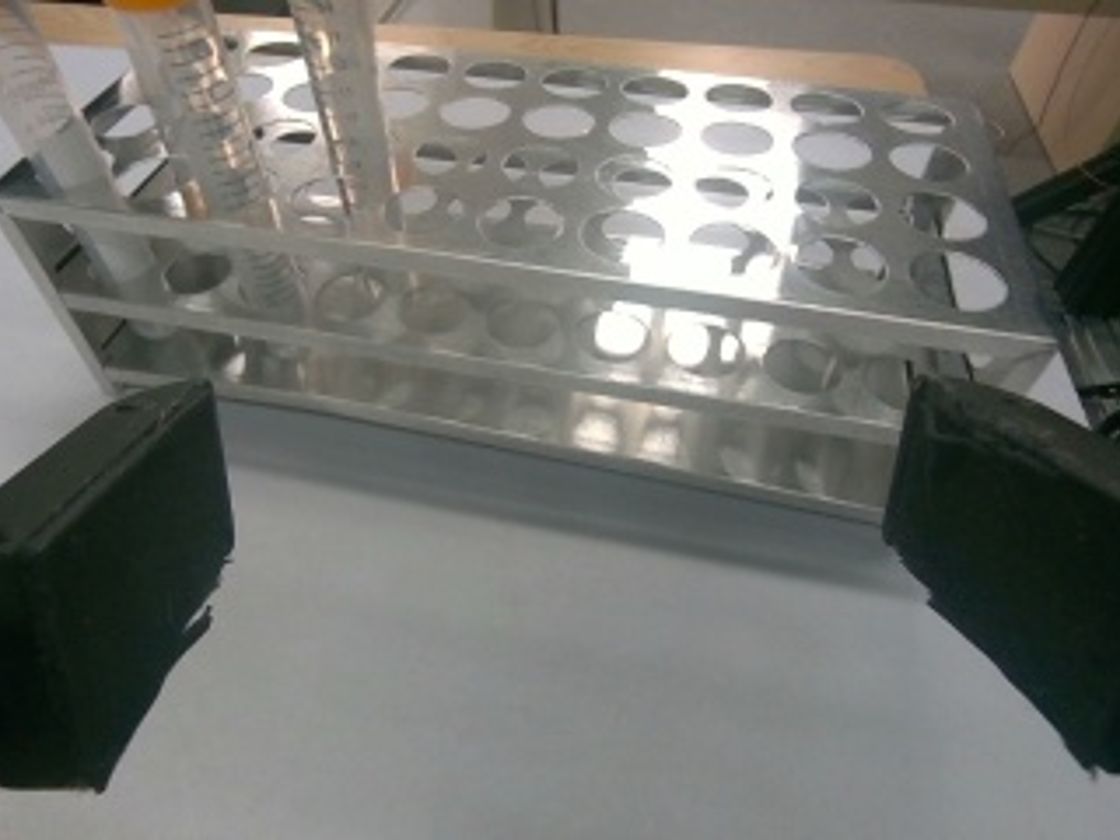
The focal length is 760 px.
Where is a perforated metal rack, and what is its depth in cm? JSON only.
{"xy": [659, 274], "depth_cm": 16.2}
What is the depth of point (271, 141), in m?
0.198
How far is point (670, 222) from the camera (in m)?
0.174
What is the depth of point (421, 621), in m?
0.188
